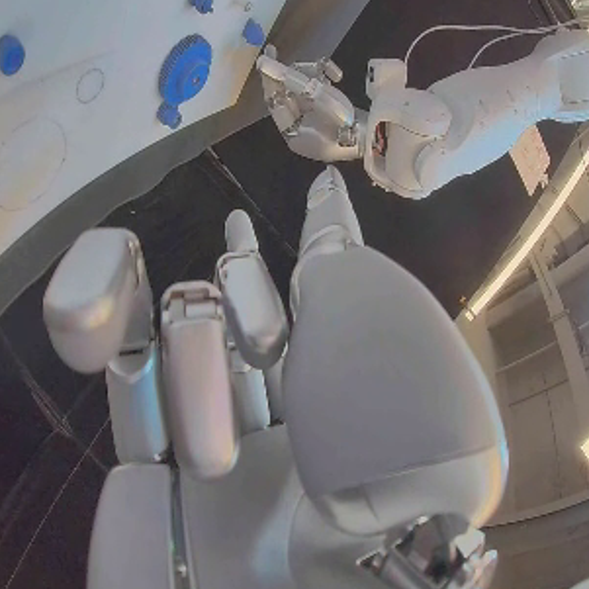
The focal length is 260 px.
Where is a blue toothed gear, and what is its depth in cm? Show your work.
Pixel: (182, 75)
Edges: (161, 119), (202, 37)
Size in pixels = √((202 − 161)² + (119 − 37)²) = 92 px
True size ≈ 7.6 cm
Distance = focal length × true size ÷ size in pixels = 260 × 7.6 ÷ 92 = 21.5 cm
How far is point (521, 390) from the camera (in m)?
2.203
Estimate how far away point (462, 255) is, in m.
1.043
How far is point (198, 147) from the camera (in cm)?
37.4
